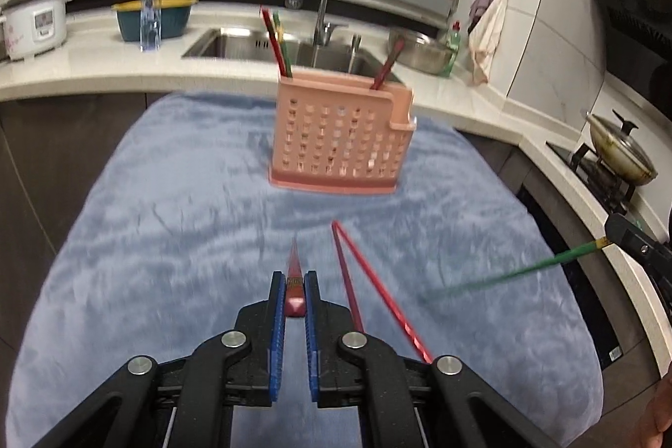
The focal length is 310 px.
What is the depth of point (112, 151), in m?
0.665
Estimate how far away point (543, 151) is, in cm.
64.9
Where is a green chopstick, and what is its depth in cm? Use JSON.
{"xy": [513, 273], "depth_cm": 32.8}
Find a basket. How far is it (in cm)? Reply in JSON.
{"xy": [339, 136], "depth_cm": 36.8}
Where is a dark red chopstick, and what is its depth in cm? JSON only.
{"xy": [295, 285], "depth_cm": 12.0}
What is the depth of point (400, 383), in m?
0.061
